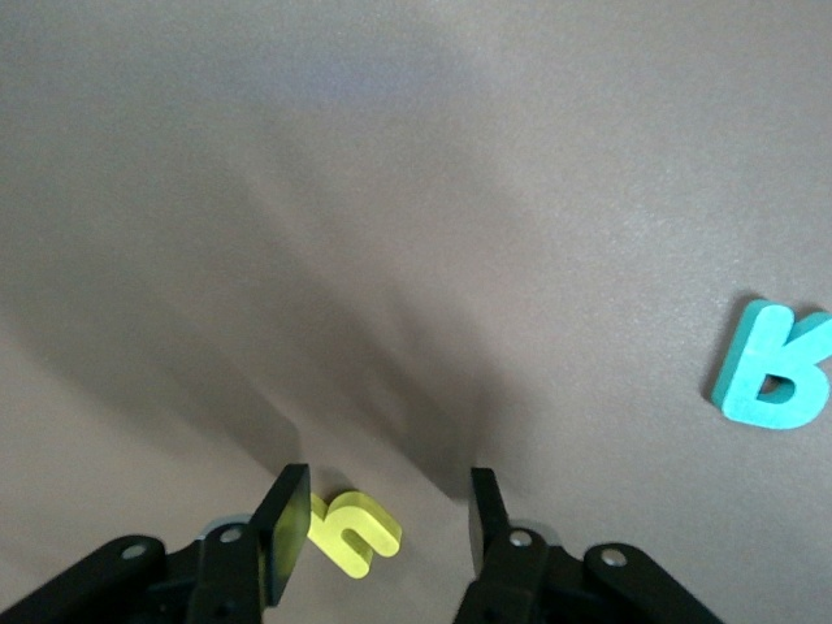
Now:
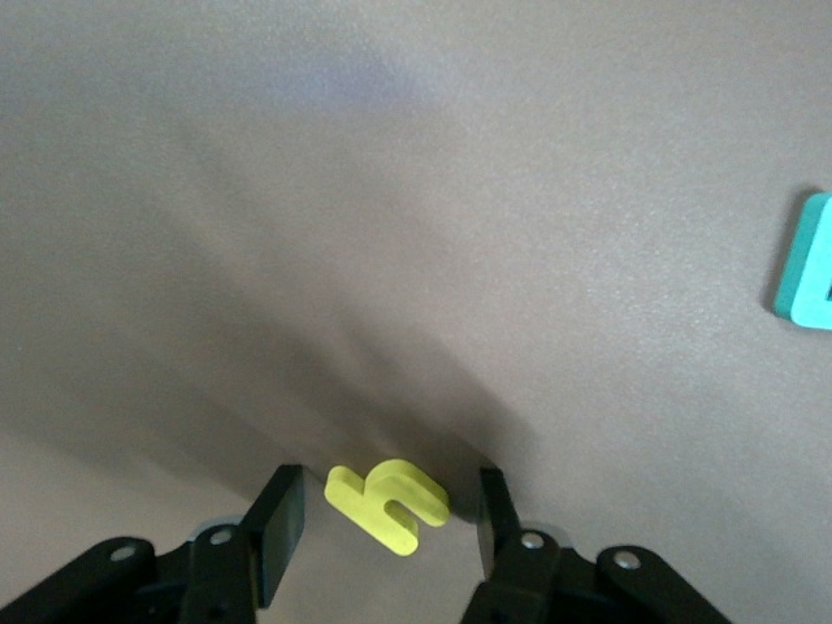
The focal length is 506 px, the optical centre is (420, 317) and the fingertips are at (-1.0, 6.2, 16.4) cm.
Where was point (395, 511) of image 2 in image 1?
[351, 538]
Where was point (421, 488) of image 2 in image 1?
[375, 521]
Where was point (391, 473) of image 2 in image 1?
[350, 505]
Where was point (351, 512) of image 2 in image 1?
[313, 535]
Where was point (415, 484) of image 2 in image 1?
[370, 517]
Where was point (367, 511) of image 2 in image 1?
[326, 535]
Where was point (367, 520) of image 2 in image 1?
[325, 543]
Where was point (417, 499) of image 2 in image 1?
[371, 531]
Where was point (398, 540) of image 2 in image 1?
[351, 564]
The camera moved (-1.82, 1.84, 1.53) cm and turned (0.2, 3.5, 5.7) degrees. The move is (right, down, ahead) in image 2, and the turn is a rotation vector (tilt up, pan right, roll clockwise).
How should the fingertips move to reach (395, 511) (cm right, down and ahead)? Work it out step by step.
Same point in image 1: (351, 538)
Lens distortion: small
Without the rotation = (351, 538) rotated by (-0.2, -3.5, -5.7) degrees = (342, 549)
Shift in x = 342 - 395 = -53 px
Pixels from centre = 342 - 420 = -78 px
Depth = (focal length * move right - pixels from centre * move ahead) / shift = (506 * (-1.82) - (-78) * 1.53) / (-53) = (-920.92 - (-119.34)) / (-53) = -801.58 / (-53) = 15.1 cm
Right of the camera = (x - centre x) * depth / focal length = (395 - 420) * 15.1 / 506 = -0.7 cm
Down from the camera = (y - centre y) * depth / focal length = (511 - 317) * 15.1 / 506 = 5.8 cm
Offset = (right, down, depth) - fingertips = (-0.7, 5.8, 15.1) - (-1.0, 6.2, 16.4) = (0.3, -0.4, -1.3) cm
If I closed now, would that point be between the fingertips? yes
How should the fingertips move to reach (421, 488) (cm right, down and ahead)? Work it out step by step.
Same point in image 1: (375, 521)
Lens distortion: small
Without the rotation = (375, 521) rotated by (-0.2, -3.5, -5.7) degrees = (364, 529)
Shift in x = 364 - 421 = -57 px
Pixels from centre = 364 - 420 = -56 px
Depth = (focal length * move right - pixels from centre * move ahead) / shift = (506 * (-1.82) - (-56) * 1.53) / (-57) = (-920.92 - (-85.68)) / (-57) = -835.24 / (-57) = 14.7 cm
Right of the camera = (x - centre x) * depth / focal length = (421 - 420) * 14.7 / 506 = 0.0 cm
Down from the camera = (y - centre y) * depth / focal length = (488 - 317) * 14.7 / 506 = 5.0 cm
Offset = (right, down, depth) - fingertips = (0.0, 5.0, 14.7) - (-1.0, 6.2, 16.4) = (1.0, -1.2, -1.7) cm
If I closed now, would that point be between the fingertips? maybe
